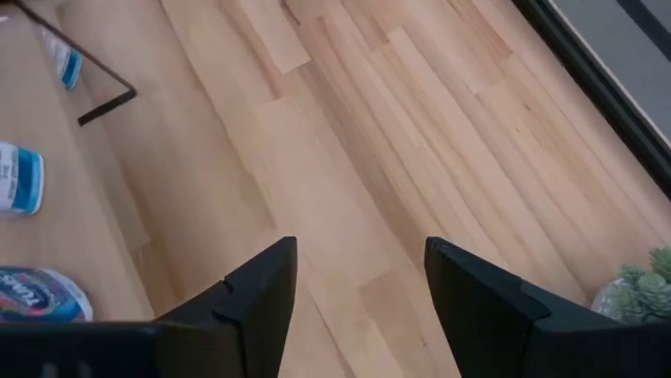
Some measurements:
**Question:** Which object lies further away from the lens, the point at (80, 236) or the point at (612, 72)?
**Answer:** point at (612, 72)

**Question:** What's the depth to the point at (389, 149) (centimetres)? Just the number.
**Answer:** 39.9

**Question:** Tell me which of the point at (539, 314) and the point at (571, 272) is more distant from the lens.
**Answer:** point at (571, 272)

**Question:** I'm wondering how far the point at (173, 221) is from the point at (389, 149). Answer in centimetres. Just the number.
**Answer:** 26.9

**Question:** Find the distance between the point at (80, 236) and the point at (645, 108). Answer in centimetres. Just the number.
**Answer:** 56.4

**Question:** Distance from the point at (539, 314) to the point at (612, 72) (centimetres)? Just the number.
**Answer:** 48.0

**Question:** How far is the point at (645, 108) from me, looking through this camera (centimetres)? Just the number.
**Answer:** 37.4

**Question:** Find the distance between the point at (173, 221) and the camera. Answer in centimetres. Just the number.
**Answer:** 40.3

